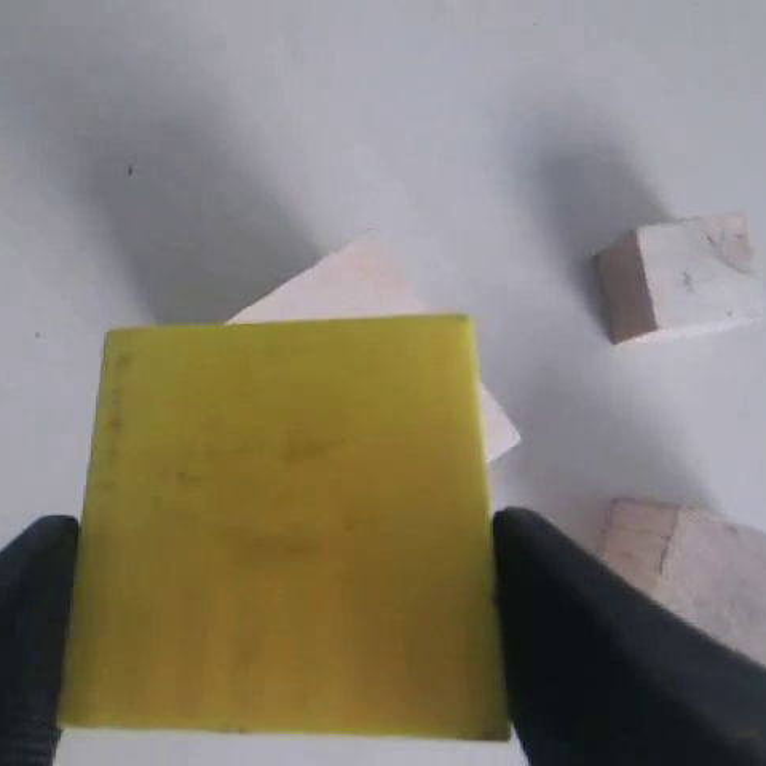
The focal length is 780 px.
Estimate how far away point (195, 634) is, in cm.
10.4
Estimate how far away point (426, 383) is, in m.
0.114
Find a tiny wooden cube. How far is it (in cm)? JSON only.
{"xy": [680, 278], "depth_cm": 28.6}
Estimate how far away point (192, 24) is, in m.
0.344
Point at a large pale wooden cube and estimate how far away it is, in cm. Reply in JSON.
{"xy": [353, 283], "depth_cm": 24.1}
